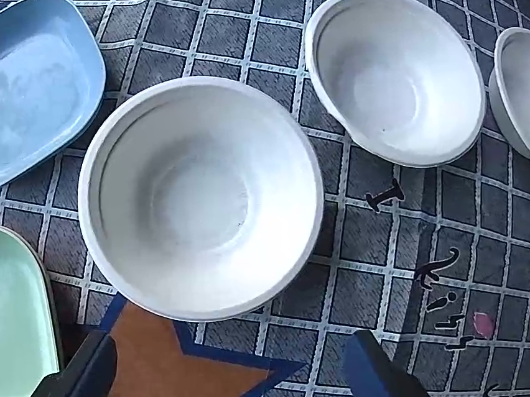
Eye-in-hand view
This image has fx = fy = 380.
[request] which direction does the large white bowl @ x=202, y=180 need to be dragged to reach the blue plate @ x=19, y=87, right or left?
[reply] left
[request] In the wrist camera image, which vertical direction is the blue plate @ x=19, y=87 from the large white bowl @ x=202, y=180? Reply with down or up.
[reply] up
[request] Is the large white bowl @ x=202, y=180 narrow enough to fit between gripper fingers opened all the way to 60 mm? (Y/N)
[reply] N
